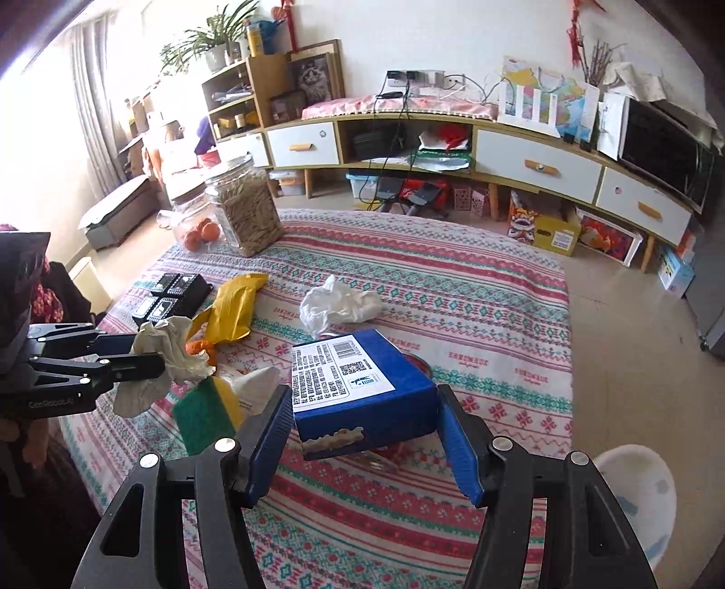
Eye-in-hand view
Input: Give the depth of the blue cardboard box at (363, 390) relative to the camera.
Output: The depth is 10.7 centimeters.
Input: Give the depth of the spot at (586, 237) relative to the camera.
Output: The depth is 82.9 centimeters.
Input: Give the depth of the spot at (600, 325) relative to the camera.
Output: The depth is 62.1 centimeters.
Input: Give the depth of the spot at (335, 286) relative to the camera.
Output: The depth is 28.9 centimeters.
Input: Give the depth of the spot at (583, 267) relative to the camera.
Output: The depth is 78.3 centimeters.
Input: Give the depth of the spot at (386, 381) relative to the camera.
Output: The depth is 11.2 centimeters.
